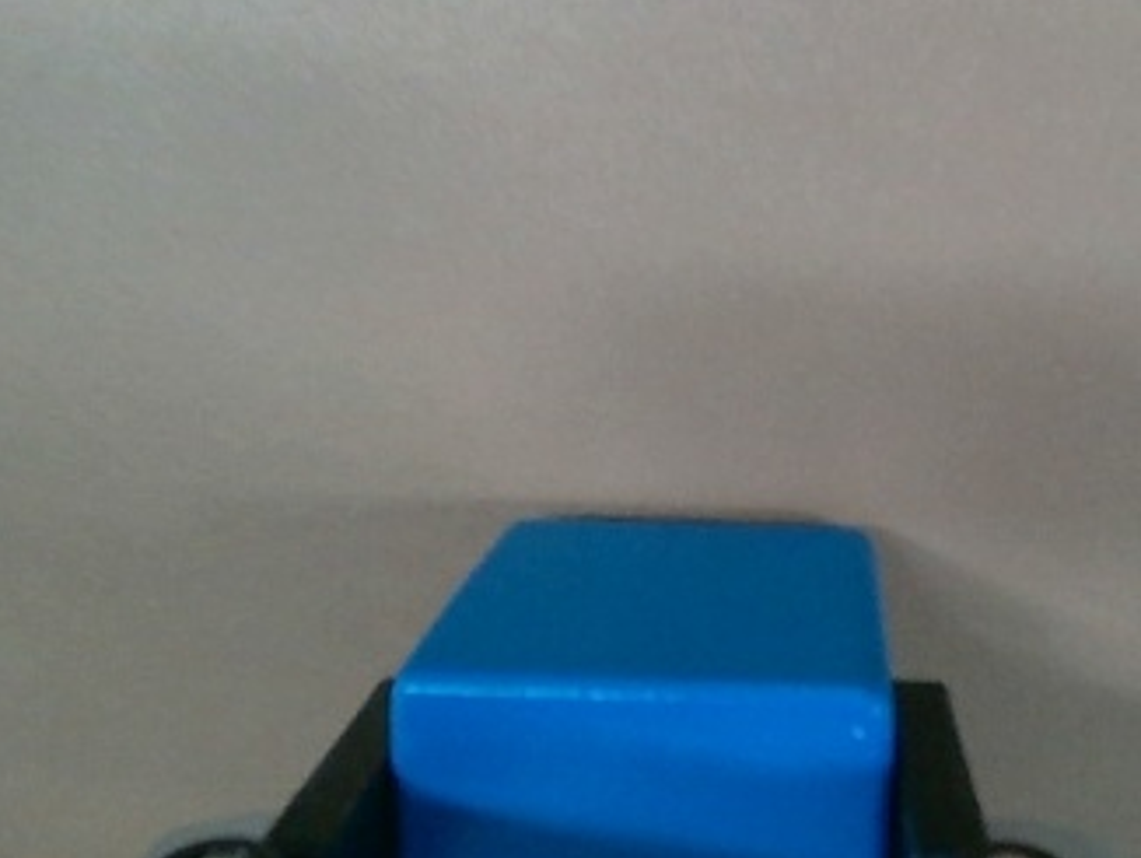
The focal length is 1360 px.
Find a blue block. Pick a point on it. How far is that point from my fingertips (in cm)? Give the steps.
Where the fingertips would meet: at (668, 758), depth ≈ 16.4 cm
Blue block: at (645, 730), depth ≈ 13.3 cm
Forward = object depth - fingertip depth = 13.3 - 16.4 = -3.1 cm
Right of the fingertips ≈ 0.0 cm
Down from the fingertips ≈ -1.4 cm
Straight-line distance = √(forward² + right² + down²) = √((-3.1)² + 0.0² + (-1.4)²) = 3.4 cm
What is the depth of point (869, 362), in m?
0.18
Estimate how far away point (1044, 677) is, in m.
0.18
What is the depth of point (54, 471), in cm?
19.2
